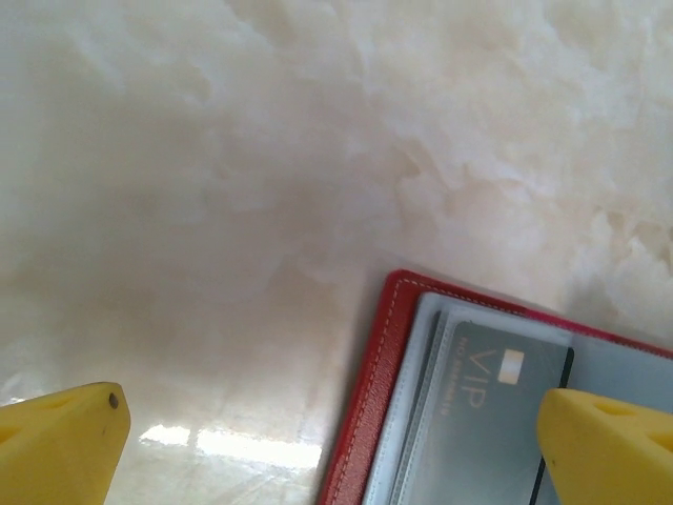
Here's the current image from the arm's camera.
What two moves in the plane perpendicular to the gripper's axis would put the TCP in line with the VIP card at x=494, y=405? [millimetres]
The alignment correction needed for the VIP card at x=494, y=405 in the gripper's own frame is 57 mm right and 38 mm down.
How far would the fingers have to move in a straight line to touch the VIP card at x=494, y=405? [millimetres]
Approximately 78 mm.
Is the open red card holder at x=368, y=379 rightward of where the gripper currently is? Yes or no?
Yes
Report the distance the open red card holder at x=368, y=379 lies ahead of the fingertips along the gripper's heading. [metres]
Around 0.03 m forward.
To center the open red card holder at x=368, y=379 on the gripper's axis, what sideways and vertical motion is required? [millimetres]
It's 11 mm right and 21 mm down in the gripper's frame.
